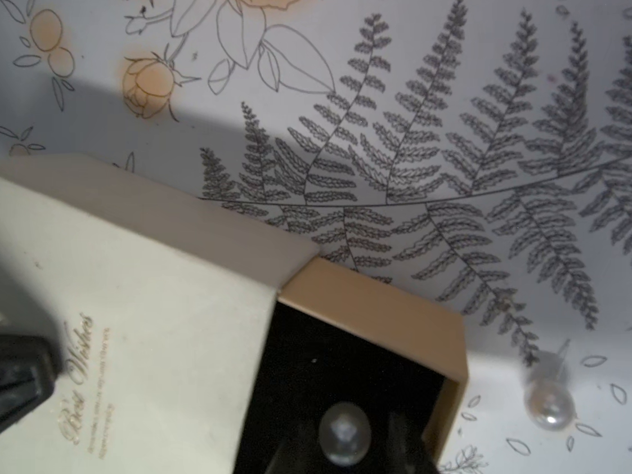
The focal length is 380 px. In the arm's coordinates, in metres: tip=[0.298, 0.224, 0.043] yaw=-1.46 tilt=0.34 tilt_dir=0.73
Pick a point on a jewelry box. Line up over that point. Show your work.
Jewelry box: pixel (128, 318)
Spot straight below the gripper: (367, 366)
Offset right in the image ≈ -0.056 m
Offset up in the image ≈ 0.026 m
Image right, in the arm's axes = (cos(yaw), sin(yaw)) = (cos(-1.46), sin(-1.46)) = (0.111, -0.994)
Image up, in the arm's axes = (-sin(yaw), cos(yaw)) = (0.994, 0.111)
Move = offset right × image right + offset up × image up = -0.056 × (0.111, -0.994) + 0.026 × (0.994, 0.111) = (0.020, 0.059) m
Target = tip + move = (0.298, 0.224) + (0.020, 0.059) = (0.318, 0.283) m
Distance to move = √(0.020² + 0.059²) = 0.062 m
Already lined up (within 0.02 m)? 0.062 ≥ 0.02, so no
